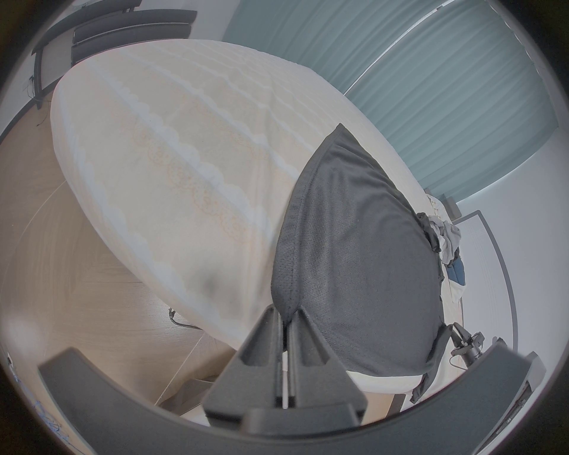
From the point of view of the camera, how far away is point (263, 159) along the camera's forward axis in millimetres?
149

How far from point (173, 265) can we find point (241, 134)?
14.2cm

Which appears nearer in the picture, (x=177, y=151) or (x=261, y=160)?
(x=177, y=151)

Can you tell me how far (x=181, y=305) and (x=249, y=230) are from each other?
72 millimetres

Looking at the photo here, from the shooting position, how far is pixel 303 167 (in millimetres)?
179

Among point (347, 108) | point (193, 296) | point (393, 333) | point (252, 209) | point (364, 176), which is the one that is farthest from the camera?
point (347, 108)

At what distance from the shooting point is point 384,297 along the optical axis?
6.25 inches

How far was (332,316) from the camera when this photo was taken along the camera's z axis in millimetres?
113

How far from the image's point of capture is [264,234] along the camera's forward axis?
0.12 m

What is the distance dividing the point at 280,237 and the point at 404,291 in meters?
0.22

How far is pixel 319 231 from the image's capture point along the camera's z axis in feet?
0.47

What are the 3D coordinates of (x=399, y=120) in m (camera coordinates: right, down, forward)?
(0.973, -0.901, 0.935)

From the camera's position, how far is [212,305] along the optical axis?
89 mm

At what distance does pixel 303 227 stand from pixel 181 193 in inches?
3.92

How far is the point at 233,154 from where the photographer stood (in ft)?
0.43

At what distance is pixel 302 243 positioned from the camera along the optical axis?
0.12 m

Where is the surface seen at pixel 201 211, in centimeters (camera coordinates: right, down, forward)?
(-5.7, -1.1, 9.9)

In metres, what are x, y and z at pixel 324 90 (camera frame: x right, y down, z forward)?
(0.189, -0.628, 0.546)

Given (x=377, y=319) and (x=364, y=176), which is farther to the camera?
(x=364, y=176)

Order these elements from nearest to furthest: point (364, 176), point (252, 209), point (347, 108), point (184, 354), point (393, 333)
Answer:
point (252, 209), point (393, 333), point (364, 176), point (184, 354), point (347, 108)

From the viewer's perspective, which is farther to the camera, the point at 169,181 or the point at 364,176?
the point at 364,176

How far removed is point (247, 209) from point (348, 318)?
13.0 cm

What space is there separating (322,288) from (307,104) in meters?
0.39
